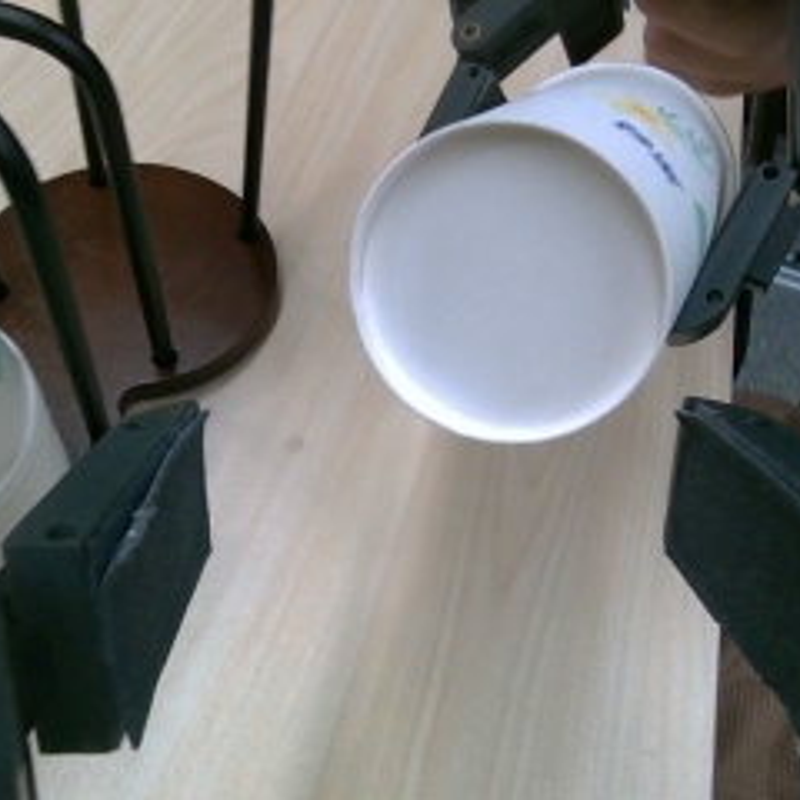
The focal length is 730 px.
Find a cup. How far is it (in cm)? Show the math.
Location: (538, 221)
Endpoints: (386, 170), (679, 308)
Apparent size = sqrt((679 - 386)^2 + (308 - 170)^2) = 324 px
Actual size: about 5.0 cm
Depth = focal length * actual size / apparent size = 730 * 5.0 / 324 = 11.3 cm
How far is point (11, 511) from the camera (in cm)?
17.2
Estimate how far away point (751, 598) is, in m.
0.083
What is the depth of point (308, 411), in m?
0.253
